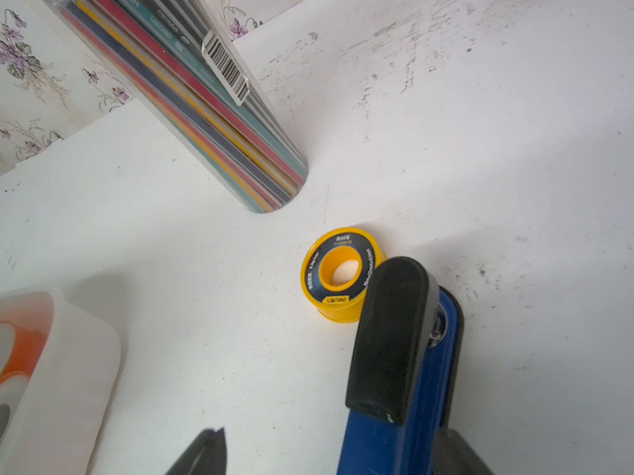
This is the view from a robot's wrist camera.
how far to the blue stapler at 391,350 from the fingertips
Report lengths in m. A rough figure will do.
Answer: About 0.05 m
